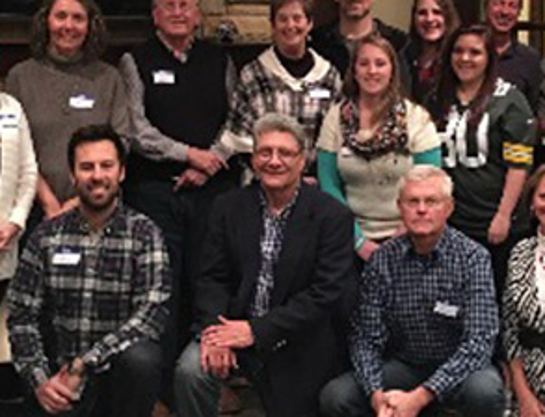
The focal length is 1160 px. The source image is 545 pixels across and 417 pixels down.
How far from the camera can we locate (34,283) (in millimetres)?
3313

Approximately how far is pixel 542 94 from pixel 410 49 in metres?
0.53

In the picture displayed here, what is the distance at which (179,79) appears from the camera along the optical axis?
4011 mm

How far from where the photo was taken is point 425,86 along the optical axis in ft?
13.0

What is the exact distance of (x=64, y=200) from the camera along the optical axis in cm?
375

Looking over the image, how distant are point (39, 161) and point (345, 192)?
0.97 meters

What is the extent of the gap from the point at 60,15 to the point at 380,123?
1070mm

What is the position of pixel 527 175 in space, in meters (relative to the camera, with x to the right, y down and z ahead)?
(0.83, -0.10, 3.72)

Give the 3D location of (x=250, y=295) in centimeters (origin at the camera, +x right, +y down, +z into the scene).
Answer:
(-6, 25, 343)

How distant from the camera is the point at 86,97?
12.4 ft

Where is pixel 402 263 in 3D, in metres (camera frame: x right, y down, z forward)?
(0.38, 0.16, 3.41)

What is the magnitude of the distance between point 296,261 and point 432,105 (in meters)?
0.81

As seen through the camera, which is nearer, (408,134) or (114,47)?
(408,134)

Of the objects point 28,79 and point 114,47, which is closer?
point 28,79

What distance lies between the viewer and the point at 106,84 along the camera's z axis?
3802mm

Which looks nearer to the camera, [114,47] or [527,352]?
[527,352]

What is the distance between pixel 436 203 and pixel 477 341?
410 millimetres

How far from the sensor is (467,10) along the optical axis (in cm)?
609

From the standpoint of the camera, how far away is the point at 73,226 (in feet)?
10.8

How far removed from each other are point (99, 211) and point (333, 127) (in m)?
0.85

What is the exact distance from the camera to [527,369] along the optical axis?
332cm
